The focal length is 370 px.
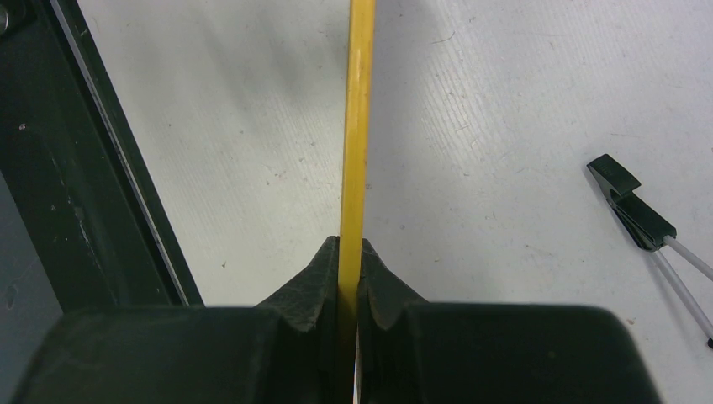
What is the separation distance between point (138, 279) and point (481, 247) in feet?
1.075

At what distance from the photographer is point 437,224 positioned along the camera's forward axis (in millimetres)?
291

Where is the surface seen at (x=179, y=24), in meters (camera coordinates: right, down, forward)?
(-0.156, -0.158, 0.324)

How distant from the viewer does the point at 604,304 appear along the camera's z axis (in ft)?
0.884

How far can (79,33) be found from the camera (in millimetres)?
350

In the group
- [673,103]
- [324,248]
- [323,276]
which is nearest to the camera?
[323,276]

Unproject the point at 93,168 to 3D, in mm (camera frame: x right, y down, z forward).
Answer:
(-260, -33, 360)

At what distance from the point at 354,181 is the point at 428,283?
0.225 meters

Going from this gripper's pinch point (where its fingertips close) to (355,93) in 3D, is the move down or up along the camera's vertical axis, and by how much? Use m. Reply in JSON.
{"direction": "up", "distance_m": 0.045}

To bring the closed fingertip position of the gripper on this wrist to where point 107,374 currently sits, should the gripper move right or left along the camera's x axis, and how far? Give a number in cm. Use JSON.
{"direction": "left", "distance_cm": 1.7}

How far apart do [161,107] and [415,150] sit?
0.781 feet

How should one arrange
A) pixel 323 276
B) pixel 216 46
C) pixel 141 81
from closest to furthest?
pixel 323 276 → pixel 216 46 → pixel 141 81

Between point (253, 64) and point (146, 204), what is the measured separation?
6.79 inches

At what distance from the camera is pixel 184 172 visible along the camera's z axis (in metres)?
0.339

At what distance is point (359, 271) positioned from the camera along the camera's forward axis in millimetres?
96

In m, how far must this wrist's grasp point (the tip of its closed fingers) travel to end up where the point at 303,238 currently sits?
0.174

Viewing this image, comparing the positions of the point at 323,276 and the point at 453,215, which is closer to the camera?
the point at 323,276

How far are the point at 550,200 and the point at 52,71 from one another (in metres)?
0.473

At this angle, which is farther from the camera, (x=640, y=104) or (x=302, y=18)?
(x=302, y=18)

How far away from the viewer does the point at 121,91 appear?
34.5cm

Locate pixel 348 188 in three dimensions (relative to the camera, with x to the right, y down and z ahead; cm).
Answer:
(-0.1, -0.3, 9.3)

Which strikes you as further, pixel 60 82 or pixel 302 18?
pixel 60 82

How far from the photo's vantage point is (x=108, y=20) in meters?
0.340

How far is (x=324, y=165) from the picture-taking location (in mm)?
307

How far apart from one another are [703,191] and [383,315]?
0.964 feet

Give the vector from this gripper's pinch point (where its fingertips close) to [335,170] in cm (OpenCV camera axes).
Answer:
(-1.3, -4.4, 15.6)

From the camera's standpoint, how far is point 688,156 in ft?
0.812
